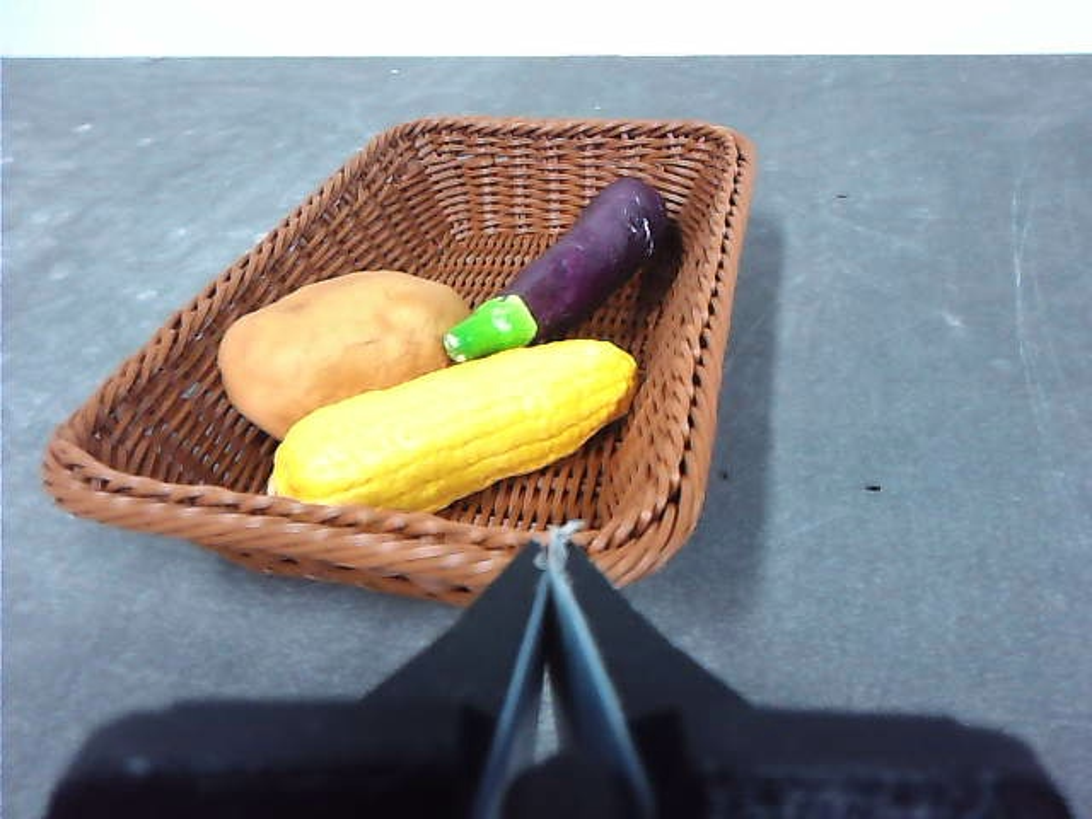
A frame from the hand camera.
the yellow-orange oblong vegetable grip opening = 41 mm.
object length the potato = 85 mm.
the yellow-orange oblong vegetable length estimate = 129 mm.
